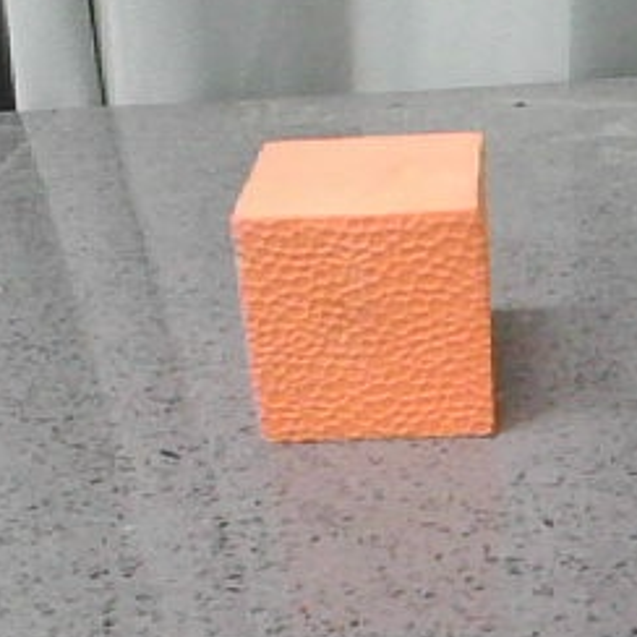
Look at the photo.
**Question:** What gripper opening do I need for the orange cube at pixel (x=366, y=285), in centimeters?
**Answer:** About 5.9 centimeters.

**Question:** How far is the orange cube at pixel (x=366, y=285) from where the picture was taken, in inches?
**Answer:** About 11.9 inches.

